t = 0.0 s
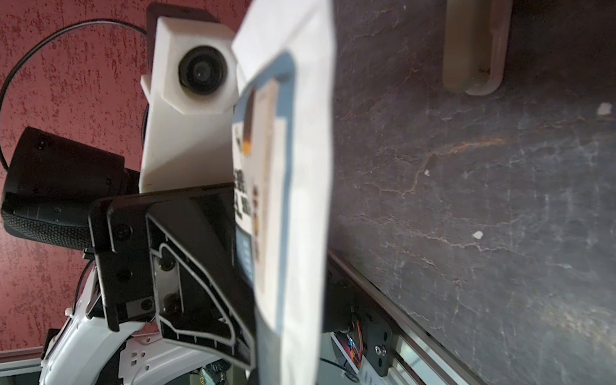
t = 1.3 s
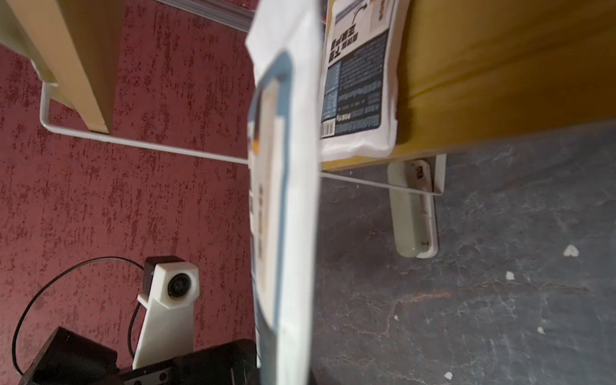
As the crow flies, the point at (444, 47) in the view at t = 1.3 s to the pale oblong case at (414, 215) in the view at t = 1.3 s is 196 millimeters.
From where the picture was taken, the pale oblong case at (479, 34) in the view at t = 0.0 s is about 257 millimeters away.
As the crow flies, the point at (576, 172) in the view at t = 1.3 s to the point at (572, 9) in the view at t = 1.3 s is 176 millimeters.
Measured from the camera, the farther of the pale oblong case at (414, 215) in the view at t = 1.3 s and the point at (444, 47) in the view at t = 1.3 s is the pale oblong case at (414, 215) in the view at t = 1.3 s.
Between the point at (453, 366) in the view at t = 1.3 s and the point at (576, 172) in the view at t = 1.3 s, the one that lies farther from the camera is the point at (453, 366) in the view at t = 1.3 s.
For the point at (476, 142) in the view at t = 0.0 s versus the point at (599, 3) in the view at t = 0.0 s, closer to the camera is the point at (599, 3) in the view at t = 0.0 s.
